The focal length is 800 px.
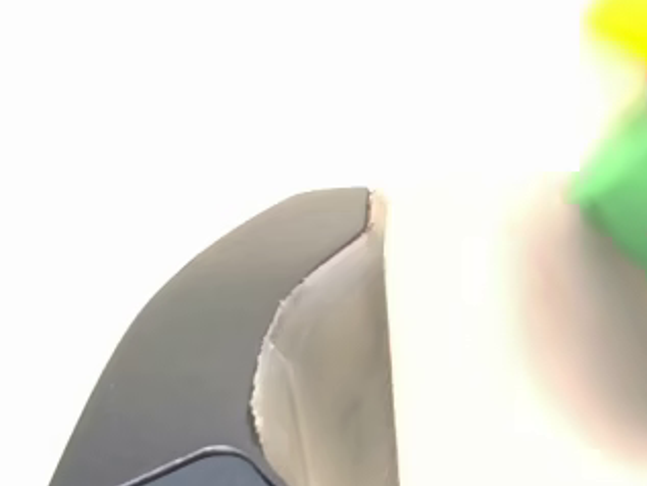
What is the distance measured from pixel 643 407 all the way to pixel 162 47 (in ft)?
0.657

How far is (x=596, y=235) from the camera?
0.248 metres

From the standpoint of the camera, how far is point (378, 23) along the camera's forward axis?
0.244 m

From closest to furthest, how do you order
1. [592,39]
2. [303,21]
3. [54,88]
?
1. [592,39]
2. [303,21]
3. [54,88]

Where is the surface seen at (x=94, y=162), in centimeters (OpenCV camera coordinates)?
(-7.9, -2.8, 28.5)

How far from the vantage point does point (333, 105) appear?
256 millimetres

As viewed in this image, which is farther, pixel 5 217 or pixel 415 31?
pixel 5 217

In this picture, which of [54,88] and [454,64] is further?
[54,88]

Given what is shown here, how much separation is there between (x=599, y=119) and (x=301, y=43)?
0.094m

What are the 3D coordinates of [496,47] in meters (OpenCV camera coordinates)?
(0.052, -0.058, 0.237)

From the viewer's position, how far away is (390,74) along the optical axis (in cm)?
24.8

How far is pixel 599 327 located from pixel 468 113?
0.273 ft

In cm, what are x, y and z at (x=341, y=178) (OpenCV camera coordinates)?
(0.6, -2.1, 26.3)

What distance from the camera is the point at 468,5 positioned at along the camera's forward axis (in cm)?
23.5

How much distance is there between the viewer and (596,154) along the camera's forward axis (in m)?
0.237

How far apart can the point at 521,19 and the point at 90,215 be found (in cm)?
16.3

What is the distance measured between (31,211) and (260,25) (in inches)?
4.43

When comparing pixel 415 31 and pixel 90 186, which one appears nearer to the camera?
pixel 415 31

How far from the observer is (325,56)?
9.89 inches

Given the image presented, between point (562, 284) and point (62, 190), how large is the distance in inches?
7.00

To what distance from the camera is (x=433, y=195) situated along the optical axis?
257 millimetres

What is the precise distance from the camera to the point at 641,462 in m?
0.270

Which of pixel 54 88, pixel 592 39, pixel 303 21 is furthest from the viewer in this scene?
pixel 54 88
